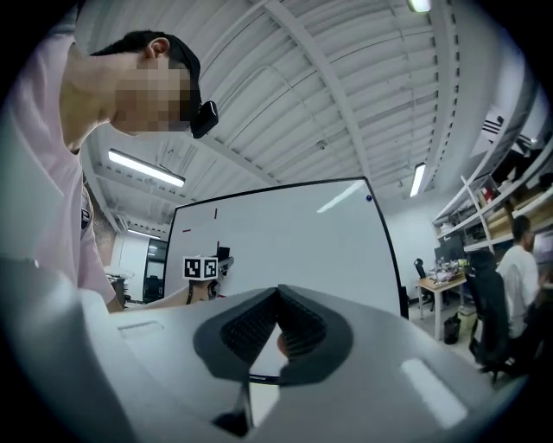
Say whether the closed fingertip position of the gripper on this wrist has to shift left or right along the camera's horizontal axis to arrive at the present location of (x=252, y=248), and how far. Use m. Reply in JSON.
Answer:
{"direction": "left", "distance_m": 0.103}

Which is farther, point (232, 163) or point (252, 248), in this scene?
point (232, 163)

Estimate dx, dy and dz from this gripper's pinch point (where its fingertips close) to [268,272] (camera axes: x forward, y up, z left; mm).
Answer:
(404, -160, 31)

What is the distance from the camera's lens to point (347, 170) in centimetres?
221.4

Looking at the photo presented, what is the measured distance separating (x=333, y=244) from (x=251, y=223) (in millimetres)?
380

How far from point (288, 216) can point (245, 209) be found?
0.220 meters

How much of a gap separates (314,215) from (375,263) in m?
0.332

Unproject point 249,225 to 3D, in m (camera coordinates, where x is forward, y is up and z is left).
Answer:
(0.609, -0.026, 0.135)

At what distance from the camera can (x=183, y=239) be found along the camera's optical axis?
64.5 cm

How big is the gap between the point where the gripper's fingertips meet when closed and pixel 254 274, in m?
0.452

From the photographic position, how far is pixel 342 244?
50.4cm

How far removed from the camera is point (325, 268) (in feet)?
1.574

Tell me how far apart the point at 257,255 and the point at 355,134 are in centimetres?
182.3

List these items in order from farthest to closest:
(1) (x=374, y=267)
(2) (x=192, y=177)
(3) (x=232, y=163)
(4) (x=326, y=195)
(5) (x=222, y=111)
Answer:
(2) (x=192, y=177), (3) (x=232, y=163), (5) (x=222, y=111), (4) (x=326, y=195), (1) (x=374, y=267)

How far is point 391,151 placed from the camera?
67.38 inches

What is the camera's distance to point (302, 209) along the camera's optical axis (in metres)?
0.596

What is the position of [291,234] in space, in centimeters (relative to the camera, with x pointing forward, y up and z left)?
(55.9, -6.1, -6.1)

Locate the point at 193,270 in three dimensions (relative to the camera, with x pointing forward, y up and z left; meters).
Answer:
(0.315, -0.141, 0.234)

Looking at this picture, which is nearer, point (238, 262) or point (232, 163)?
point (238, 262)

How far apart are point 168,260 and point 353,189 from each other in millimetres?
1089

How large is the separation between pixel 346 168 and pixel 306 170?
2.497 feet

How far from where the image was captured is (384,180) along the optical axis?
2.464 m

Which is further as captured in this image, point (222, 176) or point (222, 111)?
point (222, 176)

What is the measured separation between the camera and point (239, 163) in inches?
69.24

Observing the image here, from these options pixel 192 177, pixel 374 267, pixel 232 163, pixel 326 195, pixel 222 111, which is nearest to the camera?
pixel 374 267

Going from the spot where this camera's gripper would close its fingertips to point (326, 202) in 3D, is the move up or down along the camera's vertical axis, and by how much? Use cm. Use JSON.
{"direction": "up", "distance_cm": 13.8}

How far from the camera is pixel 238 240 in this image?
58.6 cm
